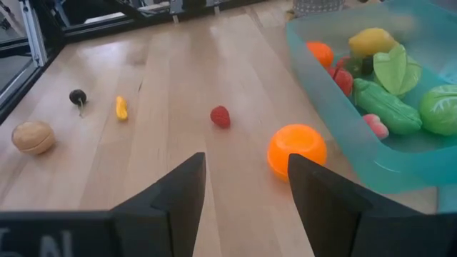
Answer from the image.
- What is the length of the long green pod seen at (386, 103) at its widest or tallest, whichever is longer?
- I'd put the long green pod seen at (386, 103) at 8.2 centimetres.
